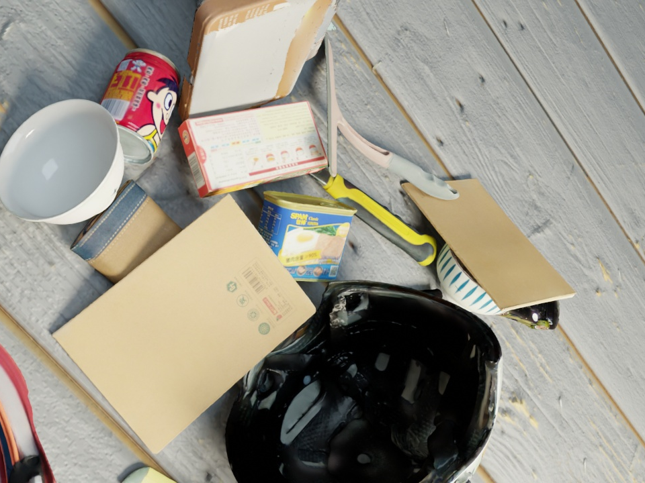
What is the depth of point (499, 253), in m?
0.789
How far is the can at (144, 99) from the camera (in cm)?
59.5
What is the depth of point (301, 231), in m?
0.631
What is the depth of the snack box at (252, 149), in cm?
64.5
